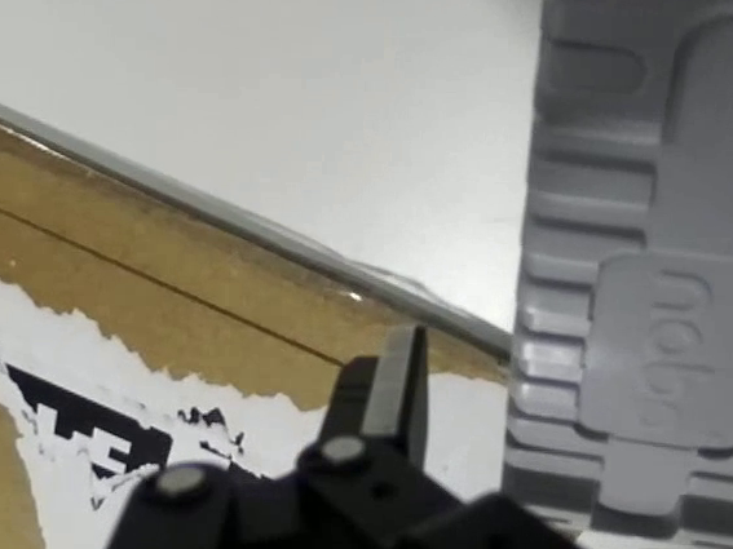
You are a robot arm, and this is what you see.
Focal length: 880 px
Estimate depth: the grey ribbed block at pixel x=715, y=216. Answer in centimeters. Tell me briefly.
12.9 cm from the camera.
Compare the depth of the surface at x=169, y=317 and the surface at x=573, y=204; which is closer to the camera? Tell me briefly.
The surface at x=573, y=204, it seems.
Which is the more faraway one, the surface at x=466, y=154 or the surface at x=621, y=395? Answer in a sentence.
The surface at x=466, y=154, it's more distant.
